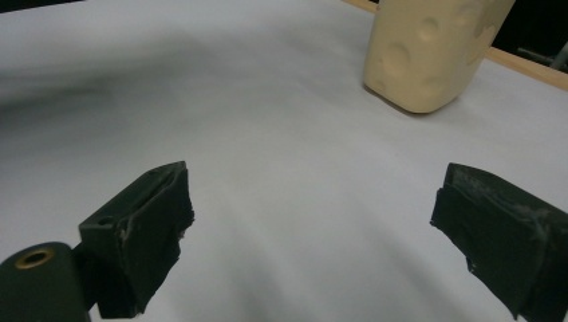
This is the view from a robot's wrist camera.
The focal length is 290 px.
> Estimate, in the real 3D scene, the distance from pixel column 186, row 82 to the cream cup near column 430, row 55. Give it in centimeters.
~22.7 centimetres
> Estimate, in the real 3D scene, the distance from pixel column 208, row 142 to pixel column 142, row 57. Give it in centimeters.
~17.8 centimetres
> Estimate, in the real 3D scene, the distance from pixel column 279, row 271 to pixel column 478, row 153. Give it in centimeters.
~19.0 centimetres
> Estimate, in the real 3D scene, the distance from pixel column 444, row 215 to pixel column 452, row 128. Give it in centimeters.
~20.8 centimetres
